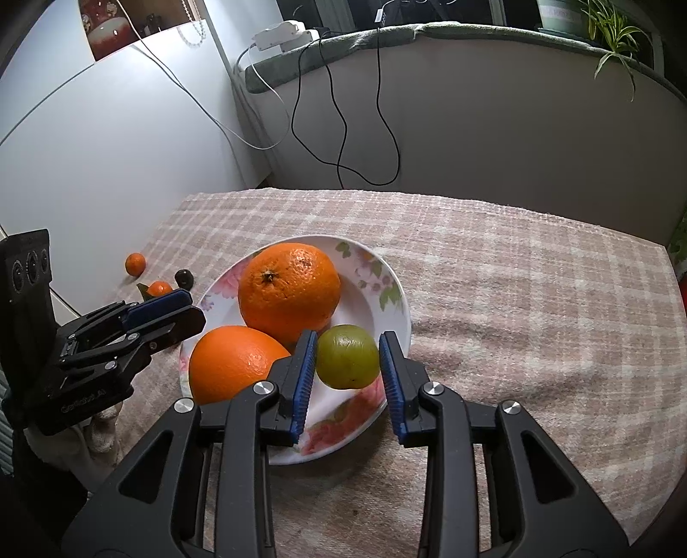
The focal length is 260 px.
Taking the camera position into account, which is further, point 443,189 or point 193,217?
point 443,189

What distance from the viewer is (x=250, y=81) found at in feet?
1.593

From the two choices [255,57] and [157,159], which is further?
[255,57]

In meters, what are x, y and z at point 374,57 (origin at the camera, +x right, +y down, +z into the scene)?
(0.053, -0.394, 0.367)

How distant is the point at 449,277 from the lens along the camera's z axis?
7.92 inches

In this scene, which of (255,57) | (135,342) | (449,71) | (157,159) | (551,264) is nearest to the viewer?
(135,342)

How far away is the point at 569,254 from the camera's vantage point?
0.178m

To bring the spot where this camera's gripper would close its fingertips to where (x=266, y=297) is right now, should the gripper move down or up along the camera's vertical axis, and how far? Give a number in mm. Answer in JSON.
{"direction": "up", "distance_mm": 20}

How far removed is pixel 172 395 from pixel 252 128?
2.195 ft

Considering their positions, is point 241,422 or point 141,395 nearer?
point 241,422

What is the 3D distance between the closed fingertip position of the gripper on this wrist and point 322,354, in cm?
1.5

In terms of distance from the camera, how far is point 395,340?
11.0cm

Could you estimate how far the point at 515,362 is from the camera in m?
0.143

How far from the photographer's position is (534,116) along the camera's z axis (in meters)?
0.327

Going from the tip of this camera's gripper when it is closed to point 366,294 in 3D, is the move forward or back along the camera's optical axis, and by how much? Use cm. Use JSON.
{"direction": "forward", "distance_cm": 5.7}

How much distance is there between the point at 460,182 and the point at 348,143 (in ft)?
0.865

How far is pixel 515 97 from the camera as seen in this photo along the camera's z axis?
12.62 inches

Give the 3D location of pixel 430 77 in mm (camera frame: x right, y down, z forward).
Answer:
(155, -350, 366)

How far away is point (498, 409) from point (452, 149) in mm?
526

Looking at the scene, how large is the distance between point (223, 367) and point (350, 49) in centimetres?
53.3

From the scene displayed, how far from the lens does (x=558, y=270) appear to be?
17.3 cm

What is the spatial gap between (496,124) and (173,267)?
0.598 meters

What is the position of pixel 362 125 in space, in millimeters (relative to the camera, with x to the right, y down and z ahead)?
(36, -305, 496)

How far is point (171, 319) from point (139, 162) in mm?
457

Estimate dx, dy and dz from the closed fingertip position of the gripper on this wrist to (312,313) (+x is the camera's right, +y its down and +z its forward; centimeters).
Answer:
(-2.1, -1.1, 3.0)

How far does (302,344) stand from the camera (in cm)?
10.6

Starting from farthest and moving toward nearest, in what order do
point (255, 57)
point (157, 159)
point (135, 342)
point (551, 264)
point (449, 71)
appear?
point (255, 57)
point (157, 159)
point (449, 71)
point (551, 264)
point (135, 342)
